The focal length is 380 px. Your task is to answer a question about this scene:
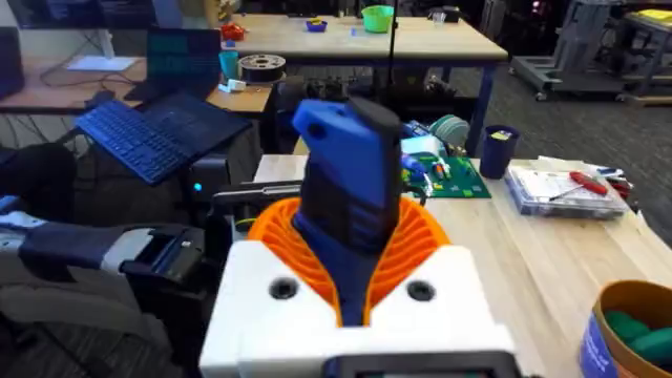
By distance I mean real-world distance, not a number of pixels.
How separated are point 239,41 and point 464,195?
6.010ft

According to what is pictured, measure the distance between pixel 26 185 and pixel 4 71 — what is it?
1.475 ft

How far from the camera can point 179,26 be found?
6.720 feet

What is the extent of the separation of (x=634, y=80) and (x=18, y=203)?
4493mm

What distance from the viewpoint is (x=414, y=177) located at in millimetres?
828

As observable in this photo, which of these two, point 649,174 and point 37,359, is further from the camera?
point 649,174

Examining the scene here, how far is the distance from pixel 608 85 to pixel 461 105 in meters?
2.111

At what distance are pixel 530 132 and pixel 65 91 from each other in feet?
9.526

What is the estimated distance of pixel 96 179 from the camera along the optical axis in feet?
7.732

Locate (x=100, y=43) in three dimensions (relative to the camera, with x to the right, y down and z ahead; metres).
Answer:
(-1.152, -0.671, 1.837)

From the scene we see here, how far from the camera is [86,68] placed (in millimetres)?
1674

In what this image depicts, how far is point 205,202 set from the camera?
1549 mm

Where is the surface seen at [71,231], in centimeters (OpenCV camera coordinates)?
(-26.9, 4.8, 38.3)

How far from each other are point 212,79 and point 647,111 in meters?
3.595

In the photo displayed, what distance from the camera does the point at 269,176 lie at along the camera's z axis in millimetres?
837

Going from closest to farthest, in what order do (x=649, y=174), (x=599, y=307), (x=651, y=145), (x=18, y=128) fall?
(x=599, y=307), (x=18, y=128), (x=649, y=174), (x=651, y=145)

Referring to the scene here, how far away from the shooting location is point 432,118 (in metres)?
2.270

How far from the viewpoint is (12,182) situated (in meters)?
1.319

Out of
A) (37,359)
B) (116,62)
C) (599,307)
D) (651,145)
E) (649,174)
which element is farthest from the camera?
(651,145)

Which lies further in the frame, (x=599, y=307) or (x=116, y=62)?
(x=116, y=62)

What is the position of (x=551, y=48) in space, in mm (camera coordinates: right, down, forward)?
(2525, -1615, 4593)

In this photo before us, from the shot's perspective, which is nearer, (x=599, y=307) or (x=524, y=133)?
(x=599, y=307)

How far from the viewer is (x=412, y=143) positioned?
98.5 centimetres
